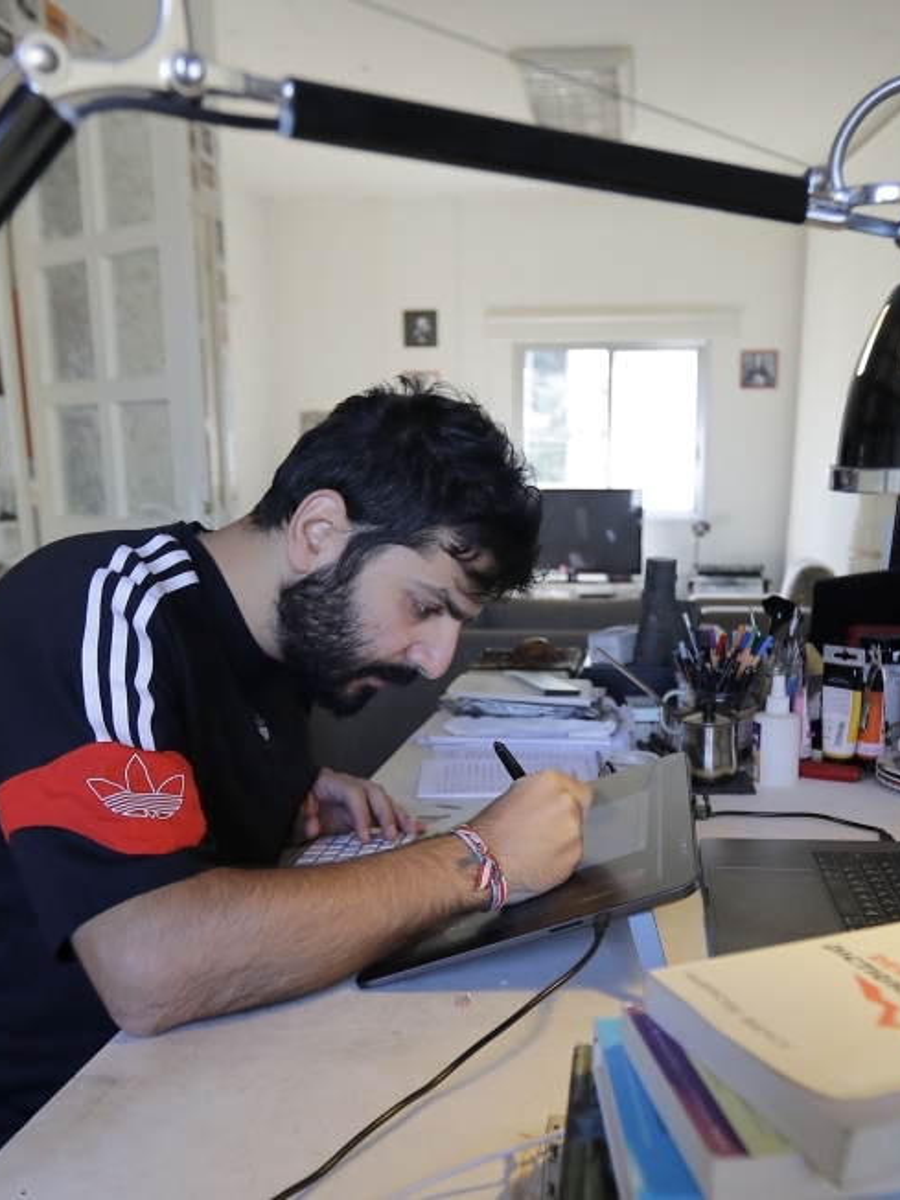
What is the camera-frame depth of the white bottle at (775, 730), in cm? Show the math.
Edges: (777, 673), (777, 788)
Physical size across the view ≈ 16.0 cm
Apparent size = 788 − 673 = 115 px
Focal length ≈ 880 px
Distance = focal length × physical size ÷ apparent size = 880 × 16.0 ÷ 115 = 122.4 cm
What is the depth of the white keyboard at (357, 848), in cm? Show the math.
Edges: (294, 857), (415, 837)
Physical size across the view ≈ 15.2 cm
Apparent size = √((415 − 294)² + (857 − 837)²) = 123 px
Distance = focal length × physical size ÷ apparent size = 880 × 15.2 ÷ 123 = 108.7 cm
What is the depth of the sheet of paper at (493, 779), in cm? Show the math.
Edges: (418, 777), (599, 769)
Physical size across the view ≈ 26.9 cm
Apparent size = √((599 − 418)² + (777 − 769)²) = 181 px
Distance = focal length × physical size ÷ apparent size = 880 × 26.9 ÷ 181 = 130.8 cm
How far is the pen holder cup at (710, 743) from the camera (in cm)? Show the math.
Edges: (708, 713), (708, 783)
Physical size across the view ≈ 9.9 cm
Apparent size = 783 − 713 = 70 px
Distance = focal length × physical size ÷ apparent size = 880 × 9.9 ÷ 70 = 124.5 cm
